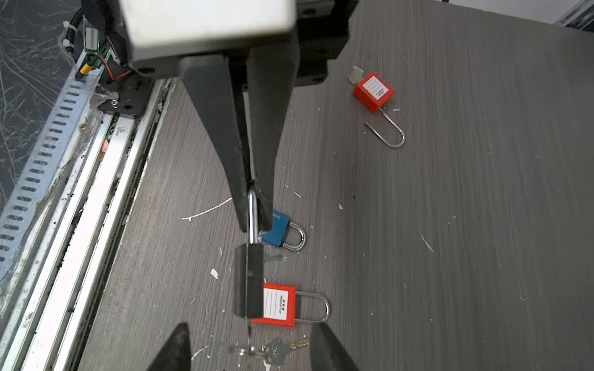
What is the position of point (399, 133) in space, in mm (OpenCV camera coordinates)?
(147, -72, 446)

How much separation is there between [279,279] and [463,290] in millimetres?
229

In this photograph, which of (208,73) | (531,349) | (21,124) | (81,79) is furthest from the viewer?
(531,349)

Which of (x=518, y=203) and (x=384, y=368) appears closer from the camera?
(x=384, y=368)

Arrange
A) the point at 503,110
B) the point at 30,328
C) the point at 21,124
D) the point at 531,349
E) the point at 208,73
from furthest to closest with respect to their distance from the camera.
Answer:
the point at 503,110 → the point at 531,349 → the point at 21,124 → the point at 30,328 → the point at 208,73

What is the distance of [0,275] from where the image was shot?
0.271 meters

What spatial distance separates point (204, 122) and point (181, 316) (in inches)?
10.44

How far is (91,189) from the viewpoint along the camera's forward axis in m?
0.324

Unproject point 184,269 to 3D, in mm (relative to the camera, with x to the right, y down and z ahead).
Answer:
(-132, 92, 322)

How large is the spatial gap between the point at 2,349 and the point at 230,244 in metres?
0.249

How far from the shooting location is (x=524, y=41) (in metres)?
0.570

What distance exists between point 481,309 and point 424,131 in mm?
229

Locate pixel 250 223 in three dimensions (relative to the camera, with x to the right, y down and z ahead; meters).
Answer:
(-0.022, 0.016, 0.131)

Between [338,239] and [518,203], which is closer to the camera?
[338,239]

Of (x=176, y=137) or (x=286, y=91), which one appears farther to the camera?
(x=176, y=137)

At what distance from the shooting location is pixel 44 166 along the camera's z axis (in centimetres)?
31.3

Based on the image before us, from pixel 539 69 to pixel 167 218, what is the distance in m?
0.649

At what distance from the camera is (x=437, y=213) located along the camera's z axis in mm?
417

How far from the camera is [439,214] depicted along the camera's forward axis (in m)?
0.417

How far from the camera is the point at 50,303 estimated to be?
0.279m

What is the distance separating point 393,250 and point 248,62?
1.092ft

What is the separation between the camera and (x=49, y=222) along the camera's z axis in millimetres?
298

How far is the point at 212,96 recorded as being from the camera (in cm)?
11.2
